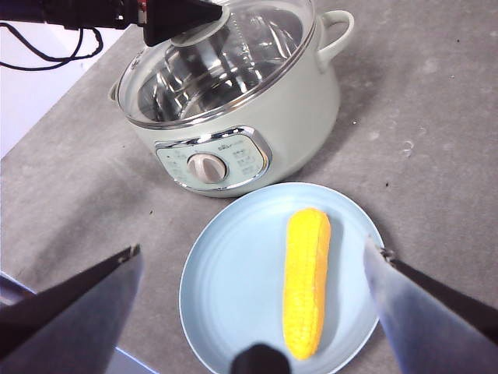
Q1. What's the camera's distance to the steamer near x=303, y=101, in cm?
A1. 35.1

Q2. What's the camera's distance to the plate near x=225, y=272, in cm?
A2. 36.9

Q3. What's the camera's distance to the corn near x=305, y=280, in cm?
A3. 29.6

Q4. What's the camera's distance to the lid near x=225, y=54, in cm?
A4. 49.0

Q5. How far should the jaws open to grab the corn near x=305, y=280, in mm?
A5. 35

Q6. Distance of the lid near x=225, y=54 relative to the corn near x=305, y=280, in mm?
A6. 338

